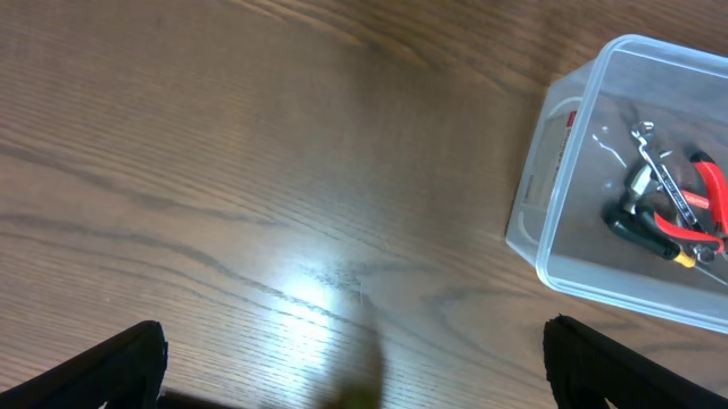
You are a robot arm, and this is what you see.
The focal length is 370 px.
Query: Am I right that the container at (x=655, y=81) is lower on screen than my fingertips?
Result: No
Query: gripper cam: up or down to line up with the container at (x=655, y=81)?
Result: Up
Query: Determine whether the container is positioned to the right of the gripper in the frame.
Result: Yes
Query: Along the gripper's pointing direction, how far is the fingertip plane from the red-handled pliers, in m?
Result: 0.233 m
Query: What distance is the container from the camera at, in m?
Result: 0.303 m
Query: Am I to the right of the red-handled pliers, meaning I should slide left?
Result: No
